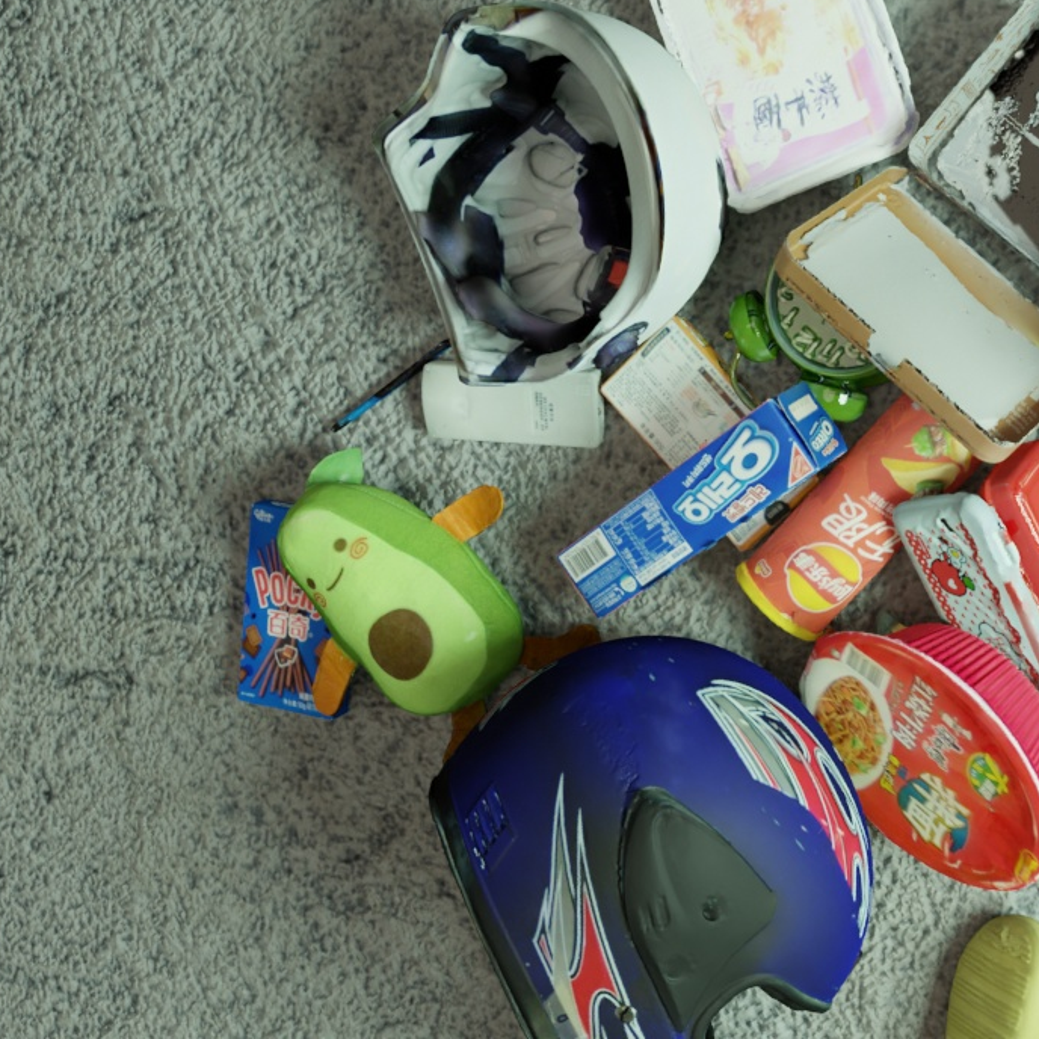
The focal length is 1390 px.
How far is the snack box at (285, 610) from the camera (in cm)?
105.5
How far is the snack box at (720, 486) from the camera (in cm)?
90.6
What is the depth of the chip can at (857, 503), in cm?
89.3
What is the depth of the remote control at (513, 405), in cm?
98.7
